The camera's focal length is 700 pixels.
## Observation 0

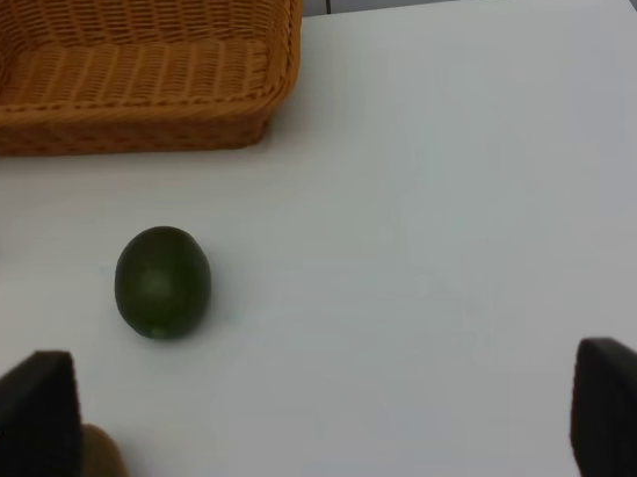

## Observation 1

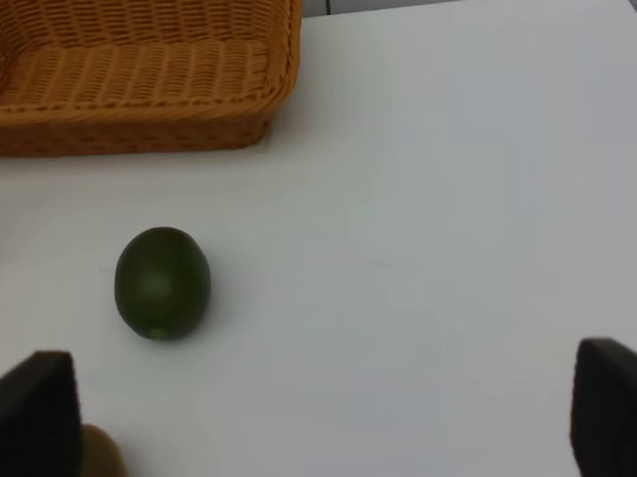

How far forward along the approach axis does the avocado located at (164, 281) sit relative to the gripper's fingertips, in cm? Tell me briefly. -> The avocado located at (164, 281): 26.2 centimeters.
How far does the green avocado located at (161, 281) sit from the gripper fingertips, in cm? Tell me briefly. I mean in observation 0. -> It's 30.2 centimeters.
